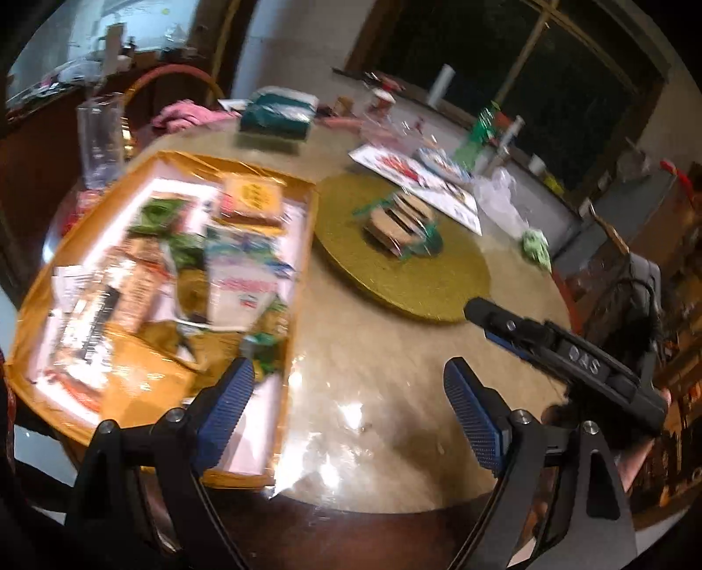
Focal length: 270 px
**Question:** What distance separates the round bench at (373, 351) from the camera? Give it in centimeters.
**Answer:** 27.5

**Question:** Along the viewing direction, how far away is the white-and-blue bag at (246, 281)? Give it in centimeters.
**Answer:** 19.1

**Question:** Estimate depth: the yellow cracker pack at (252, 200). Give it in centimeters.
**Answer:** 24.4

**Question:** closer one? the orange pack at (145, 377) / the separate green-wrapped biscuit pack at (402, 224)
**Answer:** orange pack

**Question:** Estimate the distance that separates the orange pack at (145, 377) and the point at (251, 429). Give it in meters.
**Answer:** 0.079

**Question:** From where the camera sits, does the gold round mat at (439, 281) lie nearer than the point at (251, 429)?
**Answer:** Nope.

